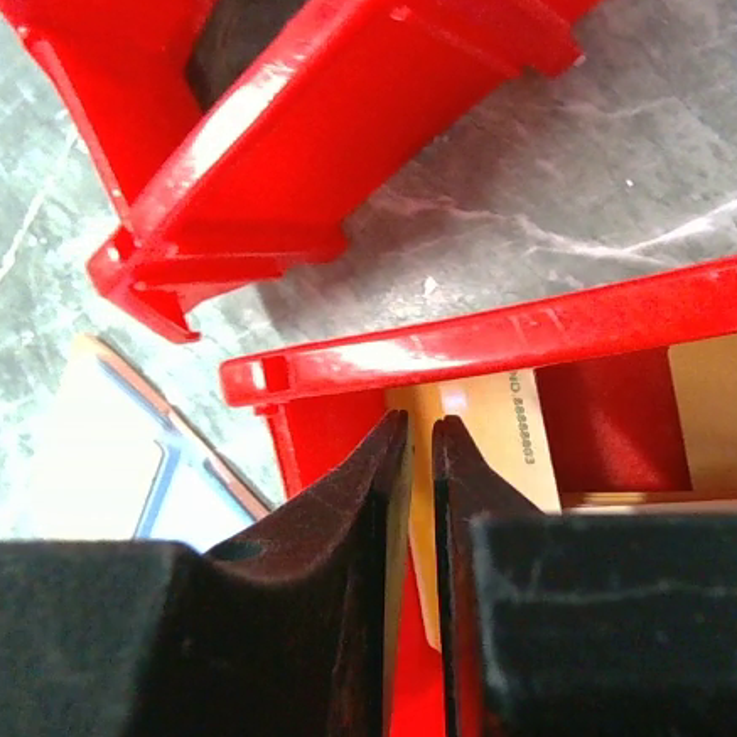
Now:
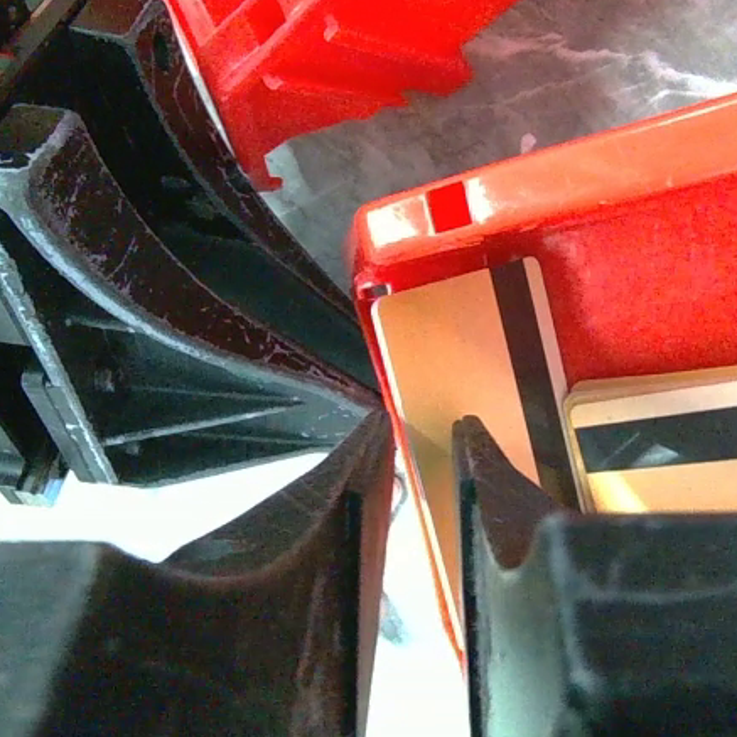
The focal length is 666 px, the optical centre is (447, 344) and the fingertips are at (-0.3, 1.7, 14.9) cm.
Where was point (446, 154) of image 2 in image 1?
[364, 293]
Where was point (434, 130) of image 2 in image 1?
[355, 272]
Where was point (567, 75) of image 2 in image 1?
[458, 230]
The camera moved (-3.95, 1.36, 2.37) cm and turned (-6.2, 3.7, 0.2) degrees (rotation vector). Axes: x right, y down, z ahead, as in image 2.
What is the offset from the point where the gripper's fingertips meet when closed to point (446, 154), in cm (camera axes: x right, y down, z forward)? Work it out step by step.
Same point in image 1: (364, 293)
Lens distortion: small
Corrected for the turn = (364, 293) rotated by (6.2, -3.7, -0.2) degrees = (318, 219)
Disparity in x = 318 - 446 = -128 px
Pixels from centre = 318 - 447 = -129 px
Depth = (focal length * move right - pixels from centre * move ahead) / disparity = (666 * (-3.95) - (-129) * 2.37) / (-128) = (-2630.7 - (-305.73)) / (-128) = -2324.97 / (-128) = 18.2 cm
Right of the camera = (x - centre x) * depth / focal length = (446 - 447) * 18.2 / 666 = 0.0 cm
Down from the camera = (y - centre y) * depth / focal length = (154 - 344) * 18.2 / 666 = -5.2 cm
Offset = (right, down, depth) - fingertips = (0.0, -5.2, 18.2) - (-0.3, 1.7, 14.9) = (0.3, -6.9, 3.3) cm
Would closing now pinch that exact spot? no
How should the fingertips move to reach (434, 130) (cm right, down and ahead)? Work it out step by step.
Same point in image 1: (355, 272)
Lens distortion: small
Corrected for the turn = (355, 272) rotated by (6.2, -3.7, -0.2) degrees = (308, 197)
Disparity in x = 308 - 434 = -126 px
Pixels from centre = 308 - 447 = -139 px
Depth = (focal length * move right - pixels from centre * move ahead) / disparity = (666 * (-3.95) - (-139) * 2.37) / (-126) = (-2630.7 - (-329.43)) / (-126) = -2301.27 / (-126) = 18.3 cm
Right of the camera = (x - centre x) * depth / focal length = (434 - 447) * 18.3 / 666 = -0.4 cm
Down from the camera = (y - centre y) * depth / focal length = (130 - 344) * 18.3 / 666 = -5.9 cm
Offset = (right, down, depth) - fingertips = (-0.4, -5.9, 18.3) - (-0.3, 1.7, 14.9) = (-0.1, -7.6, 3.4) cm
Would closing now pinch that exact spot? no
